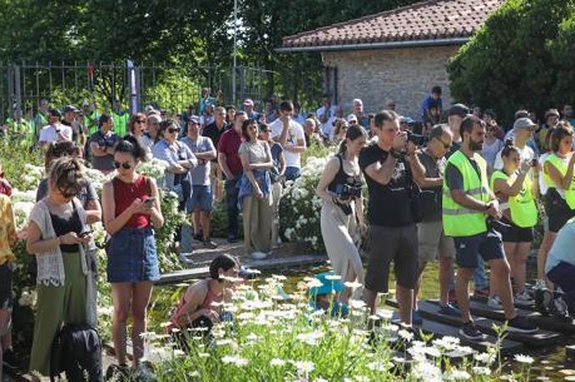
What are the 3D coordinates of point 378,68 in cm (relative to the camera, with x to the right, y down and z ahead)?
(233, -313, 2639)

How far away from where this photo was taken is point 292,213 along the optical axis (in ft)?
45.9

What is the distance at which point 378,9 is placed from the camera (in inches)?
1279

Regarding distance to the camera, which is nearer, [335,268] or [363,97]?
[335,268]

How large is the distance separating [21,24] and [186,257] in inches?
1281

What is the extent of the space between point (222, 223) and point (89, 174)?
4.65m

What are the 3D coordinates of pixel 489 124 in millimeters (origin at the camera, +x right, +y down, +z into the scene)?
(3096, -1019, 15810)

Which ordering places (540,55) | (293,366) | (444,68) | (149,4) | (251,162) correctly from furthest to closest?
(149,4) → (444,68) → (540,55) → (251,162) → (293,366)

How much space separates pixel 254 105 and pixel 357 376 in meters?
23.5

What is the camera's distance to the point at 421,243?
9867 mm

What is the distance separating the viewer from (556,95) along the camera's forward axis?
1913 cm

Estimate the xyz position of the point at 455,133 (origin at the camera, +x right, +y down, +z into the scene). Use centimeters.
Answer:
(170, -58, 1045)

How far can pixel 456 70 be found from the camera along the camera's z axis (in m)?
21.2

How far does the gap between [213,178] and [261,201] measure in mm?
3603

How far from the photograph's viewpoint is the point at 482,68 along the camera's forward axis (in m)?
19.9

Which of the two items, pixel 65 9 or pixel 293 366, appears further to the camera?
pixel 65 9

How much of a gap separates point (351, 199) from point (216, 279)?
72.6 inches

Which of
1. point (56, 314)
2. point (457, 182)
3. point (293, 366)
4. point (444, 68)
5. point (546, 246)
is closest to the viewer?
point (293, 366)

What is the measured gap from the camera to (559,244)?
31.8 feet

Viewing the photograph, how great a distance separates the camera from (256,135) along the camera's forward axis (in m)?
13.5

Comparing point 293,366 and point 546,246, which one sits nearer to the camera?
point 293,366

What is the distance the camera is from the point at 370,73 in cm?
2669

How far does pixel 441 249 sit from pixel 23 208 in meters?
3.94
